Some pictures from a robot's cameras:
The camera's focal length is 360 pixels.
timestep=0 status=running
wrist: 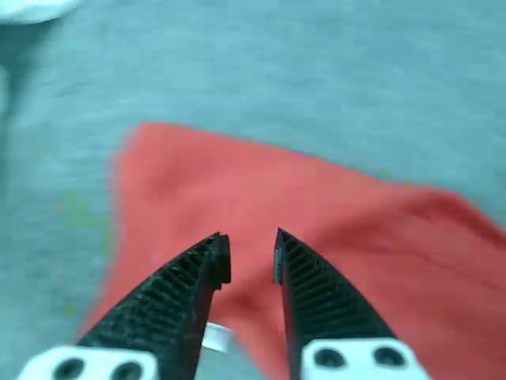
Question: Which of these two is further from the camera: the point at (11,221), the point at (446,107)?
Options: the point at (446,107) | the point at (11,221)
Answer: the point at (11,221)

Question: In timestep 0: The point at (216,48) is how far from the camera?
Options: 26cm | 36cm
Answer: 26cm

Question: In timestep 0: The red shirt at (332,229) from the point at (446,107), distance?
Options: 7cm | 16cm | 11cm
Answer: 11cm

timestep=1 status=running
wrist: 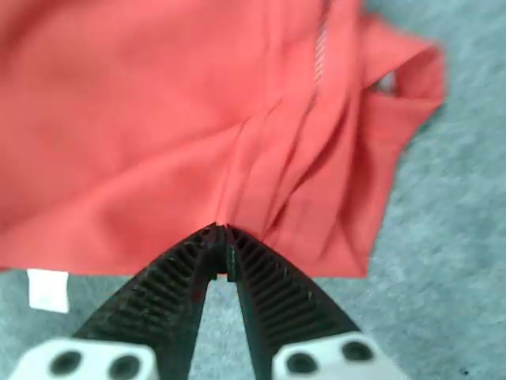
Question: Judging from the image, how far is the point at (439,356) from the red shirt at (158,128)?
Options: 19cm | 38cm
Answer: 19cm

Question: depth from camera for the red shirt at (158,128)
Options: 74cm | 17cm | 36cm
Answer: 17cm

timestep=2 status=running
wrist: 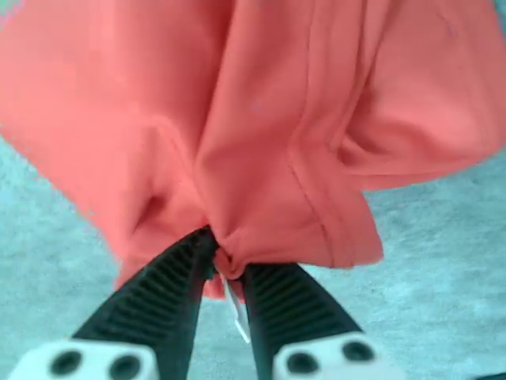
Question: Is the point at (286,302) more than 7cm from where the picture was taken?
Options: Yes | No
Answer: Yes

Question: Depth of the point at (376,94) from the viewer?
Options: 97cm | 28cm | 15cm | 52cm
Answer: 15cm

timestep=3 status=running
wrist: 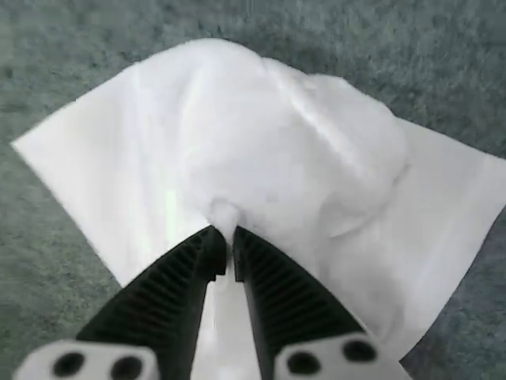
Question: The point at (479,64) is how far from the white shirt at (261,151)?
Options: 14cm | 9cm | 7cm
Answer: 9cm

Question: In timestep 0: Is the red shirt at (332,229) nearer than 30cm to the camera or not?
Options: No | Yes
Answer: Yes

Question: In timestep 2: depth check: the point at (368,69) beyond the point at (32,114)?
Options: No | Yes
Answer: No

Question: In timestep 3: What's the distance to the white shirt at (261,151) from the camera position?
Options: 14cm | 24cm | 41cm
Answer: 14cm

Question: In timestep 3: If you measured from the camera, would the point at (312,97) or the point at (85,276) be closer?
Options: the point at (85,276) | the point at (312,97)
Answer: the point at (312,97)

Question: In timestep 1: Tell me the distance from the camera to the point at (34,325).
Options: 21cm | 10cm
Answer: 21cm

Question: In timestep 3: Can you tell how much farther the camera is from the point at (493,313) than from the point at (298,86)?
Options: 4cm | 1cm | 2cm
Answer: 4cm

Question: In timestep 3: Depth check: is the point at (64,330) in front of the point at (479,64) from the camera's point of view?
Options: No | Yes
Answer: No

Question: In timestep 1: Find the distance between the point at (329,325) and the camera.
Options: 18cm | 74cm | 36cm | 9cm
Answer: 9cm

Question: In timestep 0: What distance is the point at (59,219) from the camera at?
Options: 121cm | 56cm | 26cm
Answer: 26cm

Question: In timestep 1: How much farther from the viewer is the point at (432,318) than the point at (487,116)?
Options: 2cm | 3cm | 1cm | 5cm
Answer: 3cm

